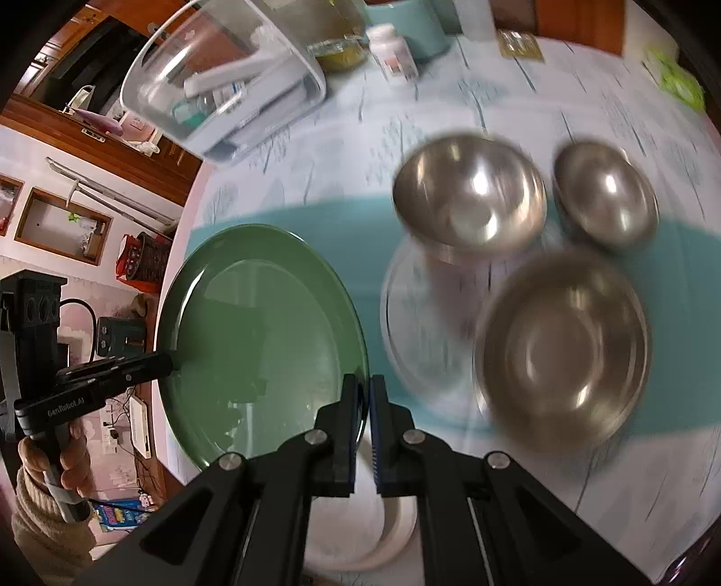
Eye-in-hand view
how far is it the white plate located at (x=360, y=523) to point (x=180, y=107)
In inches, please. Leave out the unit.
23.9
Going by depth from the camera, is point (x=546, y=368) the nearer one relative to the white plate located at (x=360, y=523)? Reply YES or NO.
YES
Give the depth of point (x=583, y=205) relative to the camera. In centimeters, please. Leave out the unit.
16.8
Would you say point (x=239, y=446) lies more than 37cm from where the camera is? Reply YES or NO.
NO
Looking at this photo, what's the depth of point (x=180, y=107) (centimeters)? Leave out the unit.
26.8
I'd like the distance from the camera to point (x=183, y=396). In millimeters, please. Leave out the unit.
169
